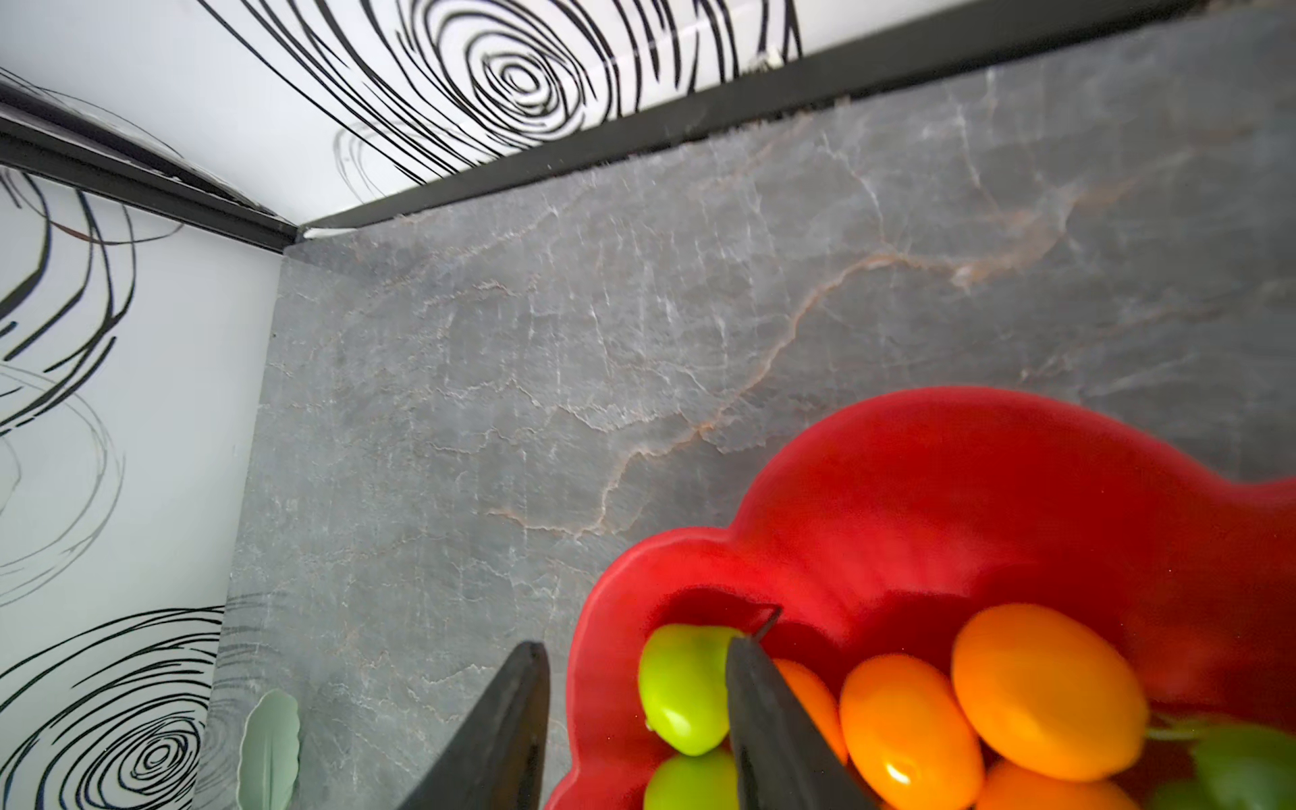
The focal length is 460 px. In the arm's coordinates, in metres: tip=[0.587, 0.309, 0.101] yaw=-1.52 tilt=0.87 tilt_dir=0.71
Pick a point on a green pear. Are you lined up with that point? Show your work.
Green pear: pixel (686, 651)
Going straight down, the gripper lands at: (727, 612)
Gap right in the image ≈ -0.008 m
Gap up in the image ≈ -0.010 m
Image right, in the arm's axes = (cos(yaw), sin(yaw)) = (cos(-1.52), sin(-1.52)) = (0.051, -0.999)
Image up, in the arm's axes = (-sin(yaw), cos(yaw)) = (0.999, 0.051)
Move = gap right × image right + gap up × image up = -0.008 × (0.051, -0.999) + (-0.010) × (0.999, 0.051) = (-0.010, 0.007) m
New position = tip + move = (0.587, 0.309) + (-0.010, 0.007) = (0.577, 0.316) m
Distance to move = √((-0.010)² + 0.007²) = 0.012 m
Lined up (within 0.02 m)? 0.012 < 0.02, so yes
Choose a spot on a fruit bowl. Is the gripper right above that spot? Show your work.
Fruit bowl: pixel (947, 501)
Going straight down, the gripper lands at: (727, 612)
Gap right in the image ≈ 0.058 m
Gap up in the image ≈ 0.030 m
Image right, in the arm's axes = (cos(yaw), sin(yaw)) = (cos(-1.52), sin(-1.52)) = (0.051, -0.999)
Image up, in the arm's axes = (-sin(yaw), cos(yaw)) = (0.999, 0.051)
Move = gap right × image right + gap up × image up = 0.058 × (0.051, -0.999) + 0.030 × (0.999, 0.051) = (0.033, -0.056) m
New position = tip + move = (0.587, 0.309) + (0.033, -0.056) = (0.620, 0.253) m
Distance to move = √(0.033² + (-0.056)²) = 0.065 m
Lined up (within 0.02 m)? 0.065 ≥ 0.02, so no
